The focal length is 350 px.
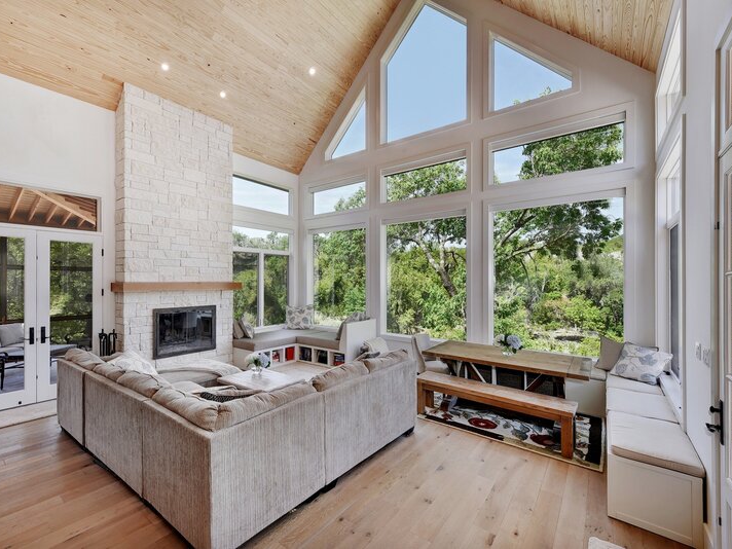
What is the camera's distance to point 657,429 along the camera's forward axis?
2522 mm

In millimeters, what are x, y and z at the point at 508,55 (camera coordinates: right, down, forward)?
(1971, -3057, 4942)

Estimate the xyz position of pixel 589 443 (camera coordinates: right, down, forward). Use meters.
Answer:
(2.03, 1.54, 3.26)

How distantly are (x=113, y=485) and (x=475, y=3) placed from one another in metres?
6.87

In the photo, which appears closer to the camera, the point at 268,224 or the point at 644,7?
the point at 644,7

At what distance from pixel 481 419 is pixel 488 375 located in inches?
30.3

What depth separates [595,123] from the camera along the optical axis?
4.36 m

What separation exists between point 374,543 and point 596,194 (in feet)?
14.3

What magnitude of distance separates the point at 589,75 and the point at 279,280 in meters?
5.77

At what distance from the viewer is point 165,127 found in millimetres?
4872

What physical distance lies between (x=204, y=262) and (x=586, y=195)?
5.37 meters

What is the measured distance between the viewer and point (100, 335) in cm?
435

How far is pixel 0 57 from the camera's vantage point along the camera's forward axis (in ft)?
11.7

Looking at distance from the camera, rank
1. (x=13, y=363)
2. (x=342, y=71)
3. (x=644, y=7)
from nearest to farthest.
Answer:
(x=644, y=7)
(x=13, y=363)
(x=342, y=71)

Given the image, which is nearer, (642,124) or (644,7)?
(644,7)

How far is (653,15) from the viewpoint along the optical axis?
3237mm

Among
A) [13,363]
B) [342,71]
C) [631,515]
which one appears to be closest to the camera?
[631,515]

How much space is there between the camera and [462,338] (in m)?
5.23

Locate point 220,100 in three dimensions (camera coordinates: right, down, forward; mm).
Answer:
(-2250, -2684, 5288)

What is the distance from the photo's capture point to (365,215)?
623 cm

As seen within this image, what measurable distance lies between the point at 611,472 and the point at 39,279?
19.1 feet

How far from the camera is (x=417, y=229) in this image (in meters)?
5.79

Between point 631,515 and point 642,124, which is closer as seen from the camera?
point 631,515
